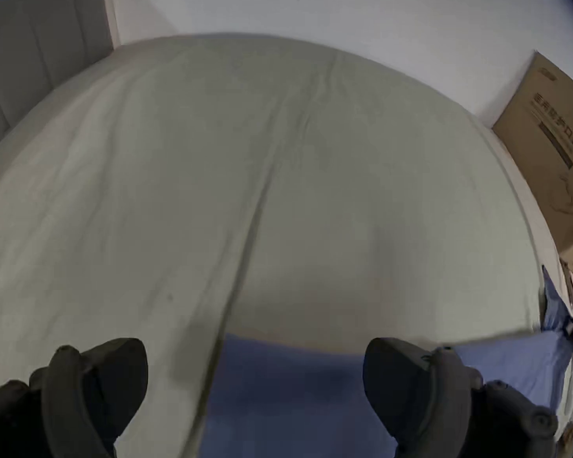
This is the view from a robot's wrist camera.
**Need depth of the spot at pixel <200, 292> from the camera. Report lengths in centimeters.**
It's about 11.9 centimeters away.

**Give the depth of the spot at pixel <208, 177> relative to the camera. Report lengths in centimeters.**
16.5 centimeters or so.

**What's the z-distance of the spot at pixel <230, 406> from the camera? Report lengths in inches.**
It's about 3.5 inches away.

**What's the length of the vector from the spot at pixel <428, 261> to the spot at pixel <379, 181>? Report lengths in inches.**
It comes to 3.4 inches.

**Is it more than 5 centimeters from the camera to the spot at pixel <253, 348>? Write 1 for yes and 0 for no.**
1

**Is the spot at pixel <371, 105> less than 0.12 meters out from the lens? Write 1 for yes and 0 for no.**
0

